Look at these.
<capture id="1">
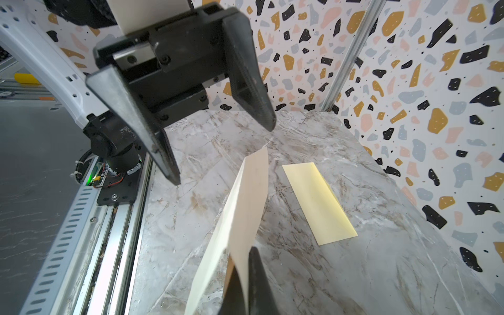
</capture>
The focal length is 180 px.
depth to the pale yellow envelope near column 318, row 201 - 0.465 m
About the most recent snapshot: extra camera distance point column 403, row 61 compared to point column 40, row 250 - 0.234 m
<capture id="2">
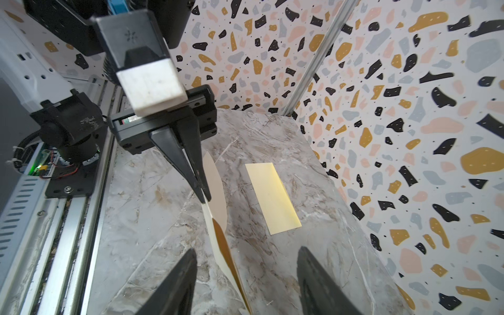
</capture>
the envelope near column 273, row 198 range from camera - 0.539 m
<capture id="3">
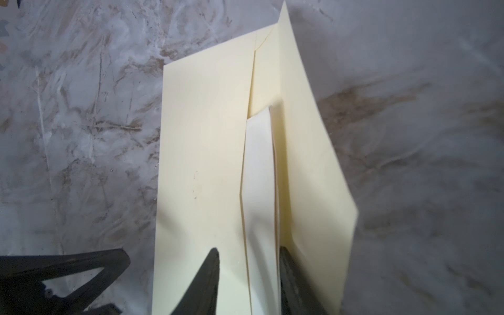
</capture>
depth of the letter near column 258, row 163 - 0.116 m
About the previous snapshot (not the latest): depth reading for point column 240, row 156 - 0.598 m
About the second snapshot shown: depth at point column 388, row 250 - 0.547 m
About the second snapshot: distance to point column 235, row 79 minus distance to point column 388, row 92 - 0.189 m
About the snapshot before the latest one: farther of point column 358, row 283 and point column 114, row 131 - point column 358, row 283
